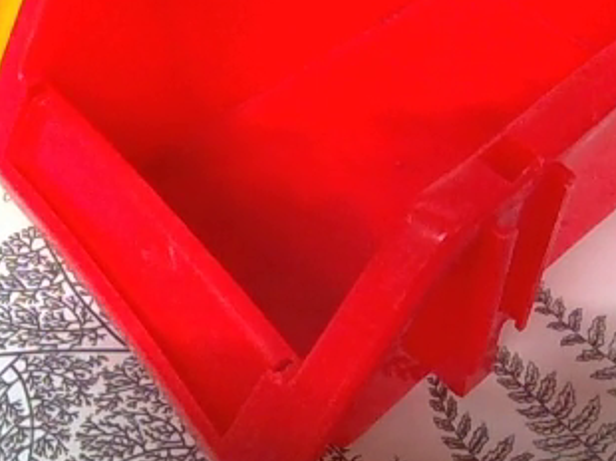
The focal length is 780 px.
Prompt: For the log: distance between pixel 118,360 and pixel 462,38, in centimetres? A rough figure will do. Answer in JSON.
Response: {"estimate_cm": 15}

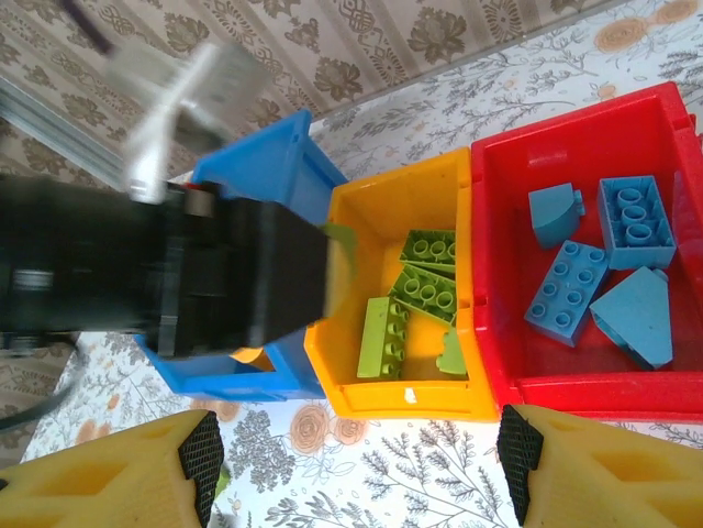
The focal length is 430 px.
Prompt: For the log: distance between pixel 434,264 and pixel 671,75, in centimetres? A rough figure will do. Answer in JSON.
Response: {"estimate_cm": 24}

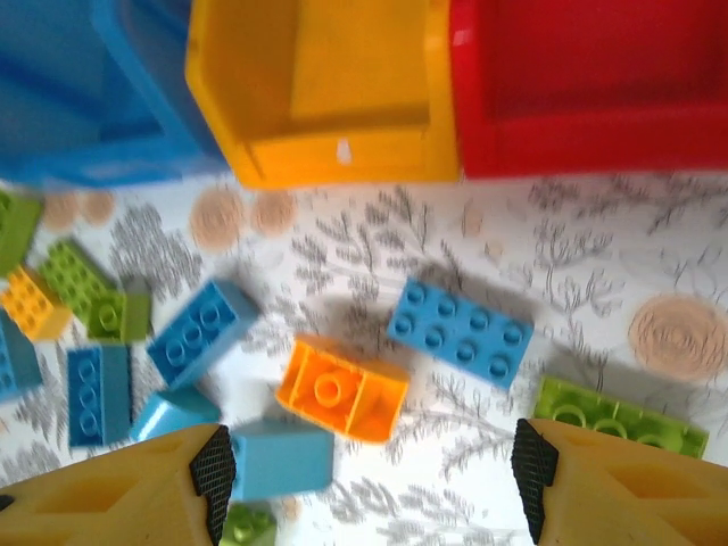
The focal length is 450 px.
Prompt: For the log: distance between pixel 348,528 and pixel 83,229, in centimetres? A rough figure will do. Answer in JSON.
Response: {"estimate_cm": 28}

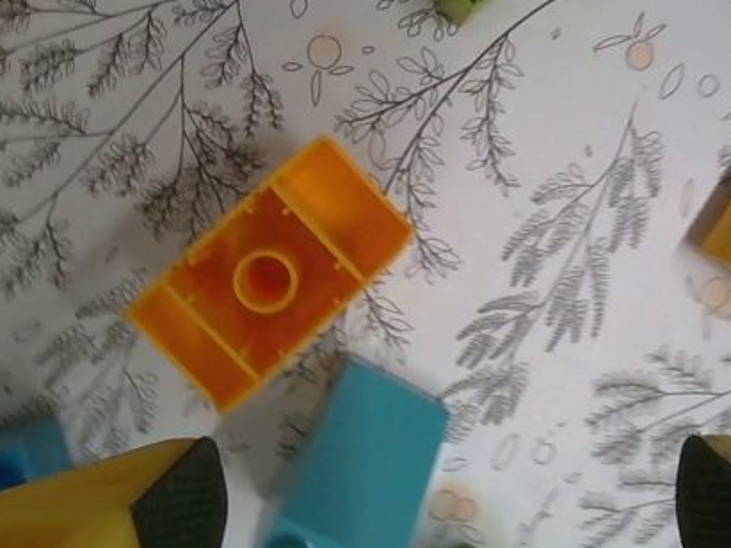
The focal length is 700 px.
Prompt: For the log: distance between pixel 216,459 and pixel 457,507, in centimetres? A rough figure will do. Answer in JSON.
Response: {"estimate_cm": 12}

